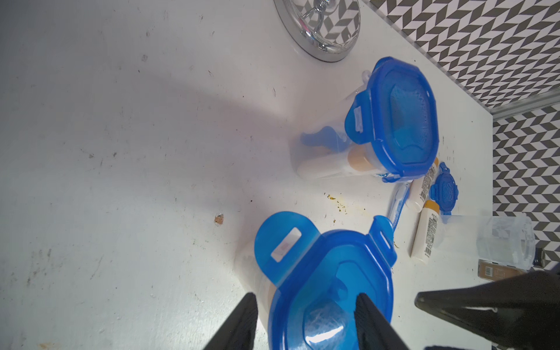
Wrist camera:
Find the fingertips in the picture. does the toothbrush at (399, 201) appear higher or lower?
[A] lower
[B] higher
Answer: [B]
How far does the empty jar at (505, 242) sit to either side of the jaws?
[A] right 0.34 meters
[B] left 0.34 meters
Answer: [A]
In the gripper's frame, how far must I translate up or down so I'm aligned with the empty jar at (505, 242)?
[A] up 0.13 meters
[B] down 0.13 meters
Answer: [B]
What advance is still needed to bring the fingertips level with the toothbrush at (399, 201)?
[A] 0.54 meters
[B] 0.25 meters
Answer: [B]
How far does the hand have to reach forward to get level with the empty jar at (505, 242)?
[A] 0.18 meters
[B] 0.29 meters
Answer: [A]
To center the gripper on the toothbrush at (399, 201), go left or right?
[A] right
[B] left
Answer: [A]
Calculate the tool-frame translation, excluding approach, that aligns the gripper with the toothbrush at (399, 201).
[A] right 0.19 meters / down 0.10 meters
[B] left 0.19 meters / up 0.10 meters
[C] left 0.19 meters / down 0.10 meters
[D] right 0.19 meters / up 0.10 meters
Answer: [A]
